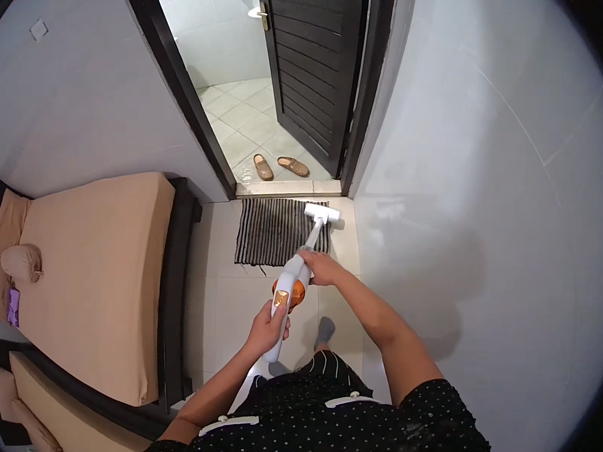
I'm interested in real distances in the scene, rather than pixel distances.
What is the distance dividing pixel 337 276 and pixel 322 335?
31.20 inches

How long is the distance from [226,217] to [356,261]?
0.83 metres

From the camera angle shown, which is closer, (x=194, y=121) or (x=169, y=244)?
(x=194, y=121)

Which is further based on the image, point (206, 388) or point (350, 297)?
point (350, 297)

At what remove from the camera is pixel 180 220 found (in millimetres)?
1099

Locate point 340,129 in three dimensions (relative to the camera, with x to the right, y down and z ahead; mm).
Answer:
(213, -507, 1139)

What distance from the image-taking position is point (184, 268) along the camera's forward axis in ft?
3.70

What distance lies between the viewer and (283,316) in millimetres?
394

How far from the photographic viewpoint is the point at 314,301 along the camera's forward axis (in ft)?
4.09

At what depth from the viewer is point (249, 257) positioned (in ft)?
4.44

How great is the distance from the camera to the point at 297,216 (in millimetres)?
1437

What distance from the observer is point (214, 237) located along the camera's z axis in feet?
4.47

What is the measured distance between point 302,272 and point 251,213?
1.00 meters

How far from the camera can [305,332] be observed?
117.5cm

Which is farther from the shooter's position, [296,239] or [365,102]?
[296,239]

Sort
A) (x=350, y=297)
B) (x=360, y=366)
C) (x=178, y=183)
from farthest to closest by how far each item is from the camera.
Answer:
(x=178, y=183)
(x=360, y=366)
(x=350, y=297)

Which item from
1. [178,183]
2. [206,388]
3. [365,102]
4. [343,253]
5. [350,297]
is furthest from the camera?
[343,253]

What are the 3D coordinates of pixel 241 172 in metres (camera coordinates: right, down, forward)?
(-0.409, -0.374, 1.533)

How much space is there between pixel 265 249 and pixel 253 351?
1.04 meters

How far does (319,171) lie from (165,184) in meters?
0.99

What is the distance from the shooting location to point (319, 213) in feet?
4.41

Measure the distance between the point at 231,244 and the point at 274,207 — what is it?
0.36m

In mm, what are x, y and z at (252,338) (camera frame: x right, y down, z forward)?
(-83, 200, 369)
